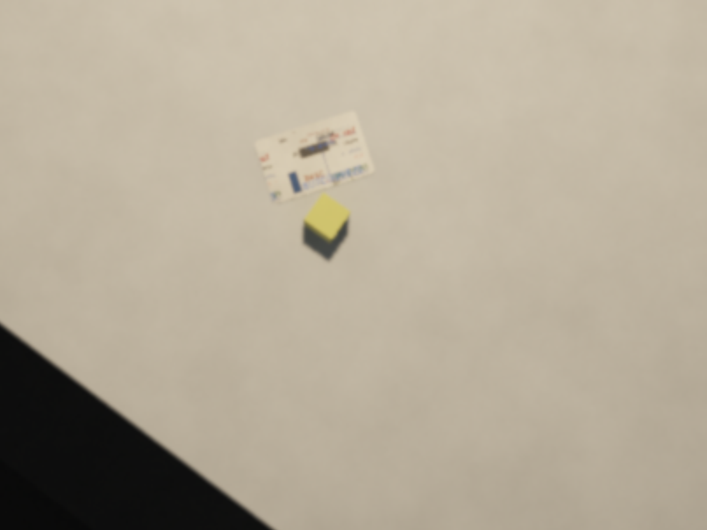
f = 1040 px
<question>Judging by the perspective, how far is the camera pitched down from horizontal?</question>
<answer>About 83 deg.</answer>
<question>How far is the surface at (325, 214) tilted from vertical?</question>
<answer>About 90 deg.</answer>
